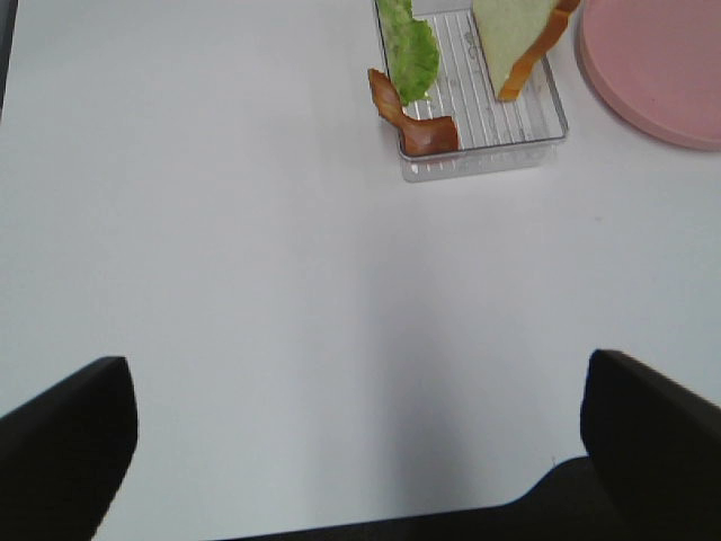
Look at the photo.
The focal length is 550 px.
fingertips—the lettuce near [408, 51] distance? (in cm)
42.4 cm
